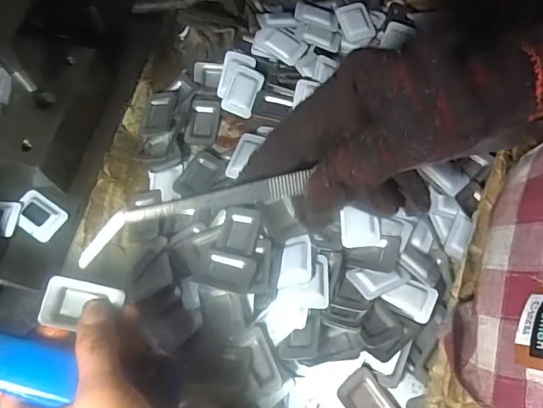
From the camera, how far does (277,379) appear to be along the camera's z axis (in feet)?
0.94

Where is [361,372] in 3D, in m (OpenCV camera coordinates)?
(0.056, 0.105, 0.293)

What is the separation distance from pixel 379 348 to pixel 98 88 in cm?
27.5

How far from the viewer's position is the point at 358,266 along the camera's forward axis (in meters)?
0.32

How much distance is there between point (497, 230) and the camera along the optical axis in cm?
28.3

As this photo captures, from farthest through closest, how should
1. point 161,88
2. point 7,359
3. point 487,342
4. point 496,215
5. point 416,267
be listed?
point 161,88 > point 416,267 > point 496,215 > point 487,342 > point 7,359

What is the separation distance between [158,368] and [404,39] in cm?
33.2

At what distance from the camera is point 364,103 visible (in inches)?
9.80

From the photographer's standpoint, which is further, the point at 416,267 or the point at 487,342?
the point at 416,267

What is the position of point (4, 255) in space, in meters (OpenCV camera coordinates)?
(-0.186, 0.036, 0.328)

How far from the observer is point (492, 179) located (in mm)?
348

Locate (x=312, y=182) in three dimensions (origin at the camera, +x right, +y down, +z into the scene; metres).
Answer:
(0.022, -0.012, 0.252)

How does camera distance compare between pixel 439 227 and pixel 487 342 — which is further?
pixel 439 227

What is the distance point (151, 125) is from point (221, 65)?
0.08m

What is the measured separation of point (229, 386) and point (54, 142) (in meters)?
0.20

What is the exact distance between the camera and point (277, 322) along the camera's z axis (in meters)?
0.30

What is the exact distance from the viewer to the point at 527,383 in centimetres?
22.8

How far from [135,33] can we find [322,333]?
11.30 inches

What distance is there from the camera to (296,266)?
1.020 feet

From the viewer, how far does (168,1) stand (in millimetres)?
411

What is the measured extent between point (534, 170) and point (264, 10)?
0.856 ft

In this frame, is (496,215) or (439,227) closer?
(496,215)

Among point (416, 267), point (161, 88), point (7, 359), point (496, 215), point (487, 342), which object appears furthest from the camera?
point (161, 88)
